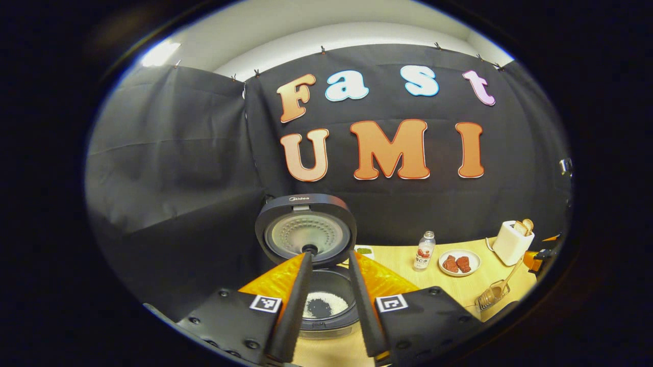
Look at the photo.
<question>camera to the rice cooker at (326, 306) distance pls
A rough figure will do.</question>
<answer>about 13 inches</answer>
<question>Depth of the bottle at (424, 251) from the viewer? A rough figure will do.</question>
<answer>about 18 inches</answer>
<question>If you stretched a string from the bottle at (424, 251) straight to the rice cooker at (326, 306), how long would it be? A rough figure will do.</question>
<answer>about 15 inches</answer>
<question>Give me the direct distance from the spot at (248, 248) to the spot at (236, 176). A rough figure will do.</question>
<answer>about 21 inches</answer>
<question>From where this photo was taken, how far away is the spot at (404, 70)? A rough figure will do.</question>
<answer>about 22 inches</answer>
